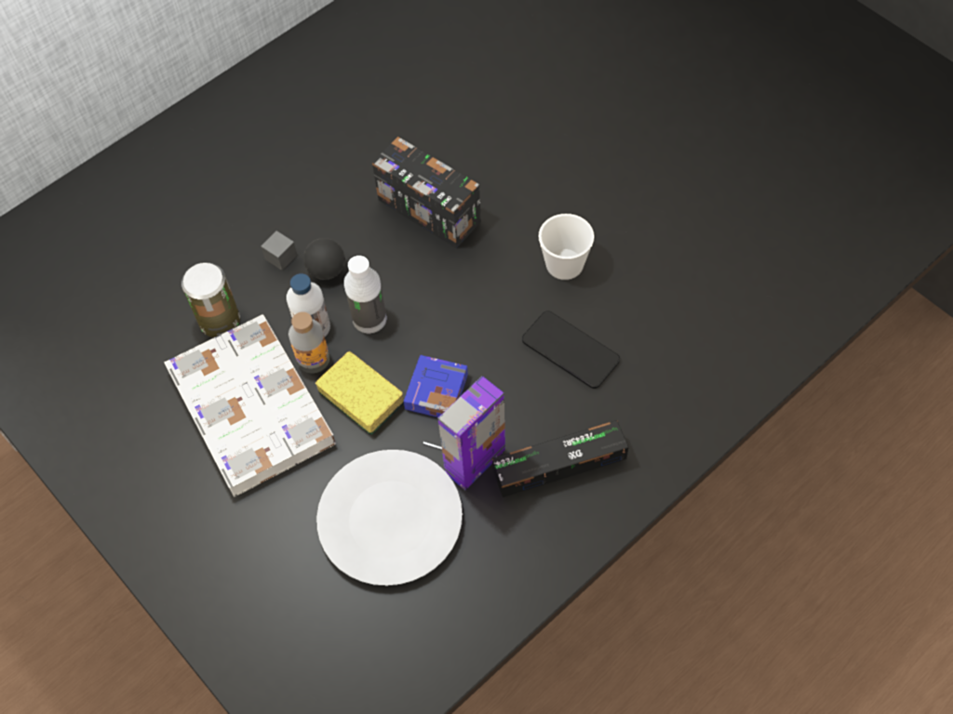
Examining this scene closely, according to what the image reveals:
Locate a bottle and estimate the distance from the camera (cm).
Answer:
[308,300], 181.0 cm

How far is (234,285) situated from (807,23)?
114.2 cm

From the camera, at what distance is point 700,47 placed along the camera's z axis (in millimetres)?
2179

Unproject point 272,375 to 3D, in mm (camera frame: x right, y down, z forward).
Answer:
(-311, 28, 1829)

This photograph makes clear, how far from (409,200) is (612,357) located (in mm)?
421

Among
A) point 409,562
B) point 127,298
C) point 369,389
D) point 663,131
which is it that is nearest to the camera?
point 409,562

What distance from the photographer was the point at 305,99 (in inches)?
84.55

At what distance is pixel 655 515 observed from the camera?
1729mm

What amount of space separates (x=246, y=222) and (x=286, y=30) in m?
0.44

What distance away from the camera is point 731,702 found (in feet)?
7.17

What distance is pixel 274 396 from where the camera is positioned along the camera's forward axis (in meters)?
1.81

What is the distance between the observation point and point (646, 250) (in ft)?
6.43

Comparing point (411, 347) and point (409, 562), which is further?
point (411, 347)

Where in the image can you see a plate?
(389, 517)

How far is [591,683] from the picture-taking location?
2211 mm

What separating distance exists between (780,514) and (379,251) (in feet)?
3.21

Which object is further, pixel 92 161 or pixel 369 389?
pixel 92 161

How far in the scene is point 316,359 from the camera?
6.018 feet

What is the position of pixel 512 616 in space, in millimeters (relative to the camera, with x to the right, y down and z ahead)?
(49, 359, 1661)
